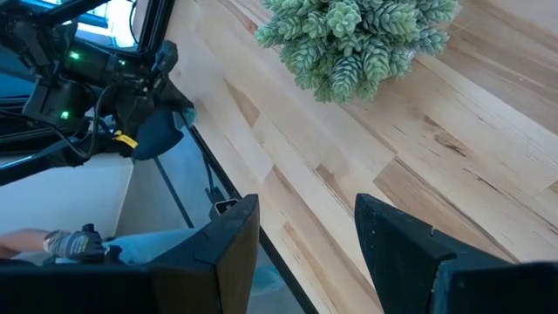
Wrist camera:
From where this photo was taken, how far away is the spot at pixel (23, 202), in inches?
101.6 inches
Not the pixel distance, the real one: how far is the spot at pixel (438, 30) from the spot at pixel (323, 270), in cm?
29.3 centimetres
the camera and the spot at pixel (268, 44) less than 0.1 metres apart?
No
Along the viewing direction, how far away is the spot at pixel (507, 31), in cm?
22.5 centimetres
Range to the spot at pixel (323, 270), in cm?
36.2 centimetres
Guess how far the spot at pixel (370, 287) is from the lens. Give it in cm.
31.9 centimetres
